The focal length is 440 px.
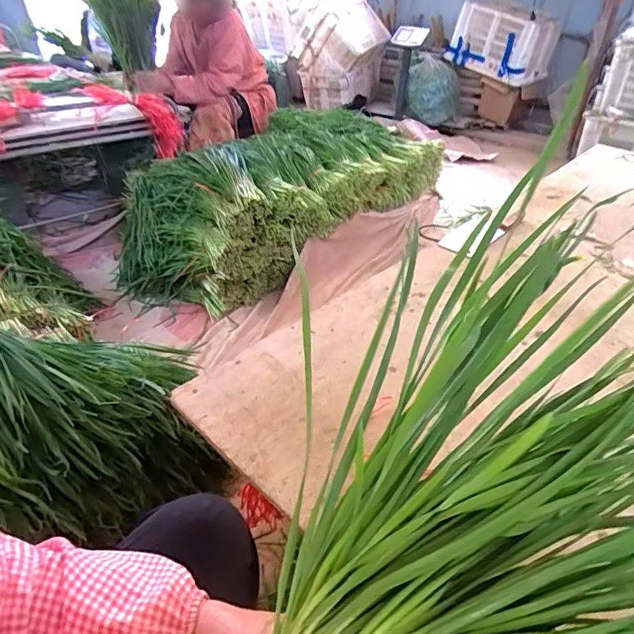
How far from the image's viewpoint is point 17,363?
2.299ft

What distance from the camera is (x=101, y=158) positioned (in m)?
1.747

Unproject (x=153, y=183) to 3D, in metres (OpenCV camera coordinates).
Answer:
(-0.534, -0.436, 1.450)

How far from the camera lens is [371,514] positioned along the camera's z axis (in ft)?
0.988

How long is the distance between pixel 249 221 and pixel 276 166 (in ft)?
0.948

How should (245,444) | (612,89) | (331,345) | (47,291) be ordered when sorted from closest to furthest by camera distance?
(245,444), (331,345), (47,291), (612,89)

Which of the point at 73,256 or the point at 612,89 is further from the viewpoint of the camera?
the point at 612,89

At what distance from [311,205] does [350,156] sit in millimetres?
385

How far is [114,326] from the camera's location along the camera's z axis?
1353mm

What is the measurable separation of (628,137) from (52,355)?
8.860ft

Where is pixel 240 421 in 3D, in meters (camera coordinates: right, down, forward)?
(-0.101, 0.137, 0.581)

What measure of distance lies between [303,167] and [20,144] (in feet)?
2.971

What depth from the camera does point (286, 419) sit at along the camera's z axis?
58.6 cm

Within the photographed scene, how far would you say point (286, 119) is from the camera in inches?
70.15

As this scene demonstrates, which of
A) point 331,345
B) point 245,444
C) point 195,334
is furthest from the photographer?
point 195,334

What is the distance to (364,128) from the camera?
1.741 m

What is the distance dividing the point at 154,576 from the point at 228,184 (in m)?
1.095

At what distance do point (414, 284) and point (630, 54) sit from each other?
2098 millimetres

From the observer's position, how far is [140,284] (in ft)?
4.769

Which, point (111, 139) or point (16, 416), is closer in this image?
point (16, 416)

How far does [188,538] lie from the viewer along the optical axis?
0.439 meters

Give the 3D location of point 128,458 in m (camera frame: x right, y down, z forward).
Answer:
(-0.305, 0.228, 0.715)

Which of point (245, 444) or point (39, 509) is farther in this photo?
point (39, 509)
